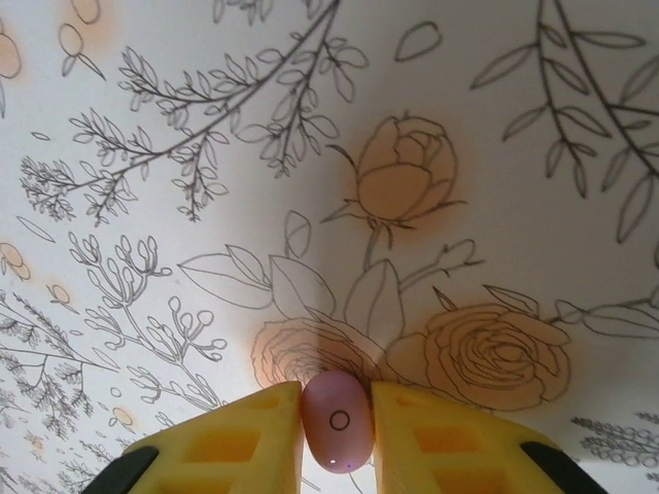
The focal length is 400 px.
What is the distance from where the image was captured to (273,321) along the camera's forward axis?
94mm

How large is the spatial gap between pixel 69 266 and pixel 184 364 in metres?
0.045

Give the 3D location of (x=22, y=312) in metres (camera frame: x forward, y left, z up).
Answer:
(0.142, 0.111, -0.024)

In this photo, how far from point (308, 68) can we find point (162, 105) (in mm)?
33

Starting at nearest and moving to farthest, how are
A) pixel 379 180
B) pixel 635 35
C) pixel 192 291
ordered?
pixel 635 35 < pixel 379 180 < pixel 192 291

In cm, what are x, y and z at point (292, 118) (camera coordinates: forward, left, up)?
(6.9, 0.7, 2.2)

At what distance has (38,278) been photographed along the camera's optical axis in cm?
12.7

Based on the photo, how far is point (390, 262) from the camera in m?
0.075

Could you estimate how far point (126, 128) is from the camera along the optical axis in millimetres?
85

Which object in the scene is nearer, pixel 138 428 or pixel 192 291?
pixel 192 291

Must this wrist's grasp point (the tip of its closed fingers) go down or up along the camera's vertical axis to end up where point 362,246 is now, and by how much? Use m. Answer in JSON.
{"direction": "up", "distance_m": 0.036}

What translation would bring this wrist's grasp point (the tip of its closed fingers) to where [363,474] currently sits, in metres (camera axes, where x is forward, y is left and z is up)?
(0.016, -0.007, -0.027)

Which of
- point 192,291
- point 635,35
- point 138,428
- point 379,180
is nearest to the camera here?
point 635,35

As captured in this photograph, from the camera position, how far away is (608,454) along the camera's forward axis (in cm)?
7.6

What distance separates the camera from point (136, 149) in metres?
0.086

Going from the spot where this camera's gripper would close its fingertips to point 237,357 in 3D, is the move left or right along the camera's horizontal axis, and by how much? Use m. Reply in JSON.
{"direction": "left", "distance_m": 0.026}

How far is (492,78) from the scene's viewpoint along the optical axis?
0.055 metres

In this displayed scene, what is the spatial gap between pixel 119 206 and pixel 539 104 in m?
0.091

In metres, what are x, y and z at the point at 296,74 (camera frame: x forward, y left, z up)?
(0.066, 0.006, 0.028)

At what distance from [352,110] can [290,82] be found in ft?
0.038

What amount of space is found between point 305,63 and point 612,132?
0.149 feet

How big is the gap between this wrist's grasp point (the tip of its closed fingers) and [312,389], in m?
0.009

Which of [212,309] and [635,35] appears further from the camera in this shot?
[212,309]

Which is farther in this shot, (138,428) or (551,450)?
(138,428)

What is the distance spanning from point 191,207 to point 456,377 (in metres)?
0.067

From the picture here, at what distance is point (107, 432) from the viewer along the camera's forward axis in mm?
162

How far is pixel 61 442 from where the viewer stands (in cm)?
18.8
